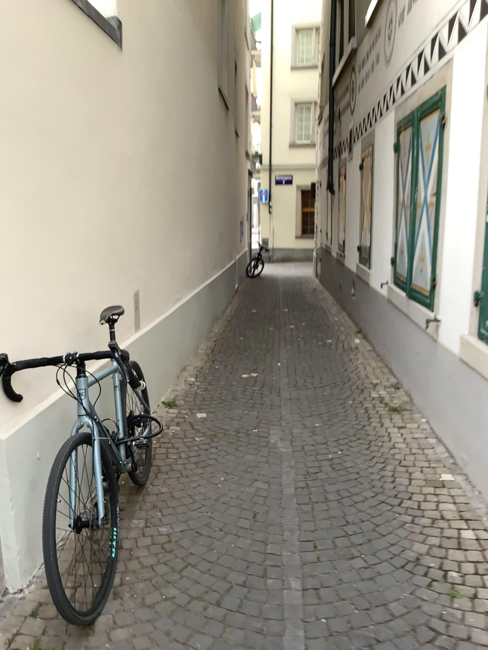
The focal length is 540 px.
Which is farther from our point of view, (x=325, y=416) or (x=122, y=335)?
(x=325, y=416)

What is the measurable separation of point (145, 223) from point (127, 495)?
1977 millimetres

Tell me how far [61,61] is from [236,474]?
2394 mm

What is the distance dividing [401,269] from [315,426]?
1.69 metres

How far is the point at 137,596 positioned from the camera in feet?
7.07

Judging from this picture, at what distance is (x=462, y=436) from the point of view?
10.5ft

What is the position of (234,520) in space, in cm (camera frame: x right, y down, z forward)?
(-6, 100, 274)

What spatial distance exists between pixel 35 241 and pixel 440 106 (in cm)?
290

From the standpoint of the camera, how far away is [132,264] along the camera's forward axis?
3682 mm

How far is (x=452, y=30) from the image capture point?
11.1 feet

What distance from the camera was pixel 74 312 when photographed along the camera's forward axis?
2.72m

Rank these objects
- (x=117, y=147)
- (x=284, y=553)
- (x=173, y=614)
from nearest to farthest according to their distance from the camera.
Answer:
(x=173, y=614) → (x=284, y=553) → (x=117, y=147)

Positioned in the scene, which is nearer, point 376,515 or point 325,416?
point 376,515

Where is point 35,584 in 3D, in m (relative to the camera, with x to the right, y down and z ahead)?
(-0.84, 1.04, 2.16)

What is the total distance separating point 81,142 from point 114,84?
0.72 m

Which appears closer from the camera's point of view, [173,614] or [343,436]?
[173,614]

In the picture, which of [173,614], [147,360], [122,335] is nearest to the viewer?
[173,614]

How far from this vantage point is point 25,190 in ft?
7.27

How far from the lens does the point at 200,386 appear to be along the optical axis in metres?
4.94

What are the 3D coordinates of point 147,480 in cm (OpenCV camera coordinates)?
(-55, 89, 306)

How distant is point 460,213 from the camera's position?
3334 mm

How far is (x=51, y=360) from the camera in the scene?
2.15 m

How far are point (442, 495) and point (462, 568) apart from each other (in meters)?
0.64
